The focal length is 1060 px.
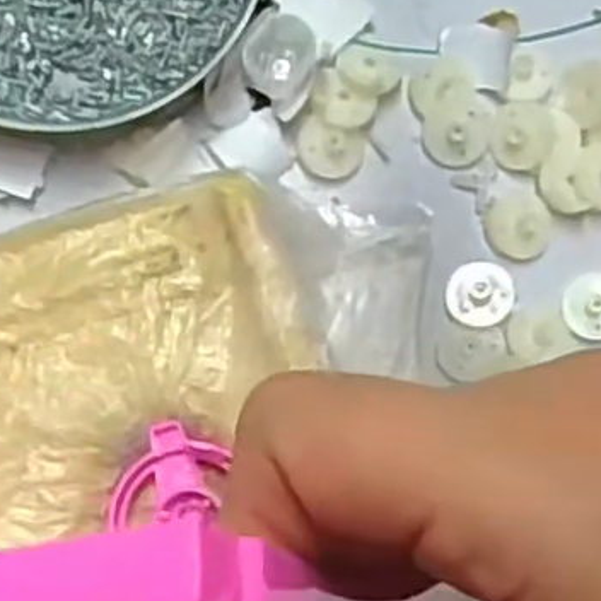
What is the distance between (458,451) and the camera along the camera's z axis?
0.439 feet

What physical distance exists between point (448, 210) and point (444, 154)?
2.0 cm

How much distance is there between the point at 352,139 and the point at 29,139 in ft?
0.357

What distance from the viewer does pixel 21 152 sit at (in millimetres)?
366

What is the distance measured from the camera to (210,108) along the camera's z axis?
375 mm

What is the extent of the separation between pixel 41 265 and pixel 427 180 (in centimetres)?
13.5

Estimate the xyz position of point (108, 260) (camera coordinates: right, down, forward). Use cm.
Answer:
(-6.0, -1.2, 33.6)

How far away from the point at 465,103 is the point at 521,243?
53 millimetres

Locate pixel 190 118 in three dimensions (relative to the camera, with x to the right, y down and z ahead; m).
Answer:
(-0.037, -0.061, 0.373)

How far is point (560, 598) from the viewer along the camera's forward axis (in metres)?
0.125

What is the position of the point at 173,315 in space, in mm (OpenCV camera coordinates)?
(-40, 5, 334)

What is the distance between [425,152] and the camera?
37.9 cm

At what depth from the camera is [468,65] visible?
0.380 m

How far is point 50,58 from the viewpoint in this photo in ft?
1.220

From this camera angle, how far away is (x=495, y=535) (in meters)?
0.129

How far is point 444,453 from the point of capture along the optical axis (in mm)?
134
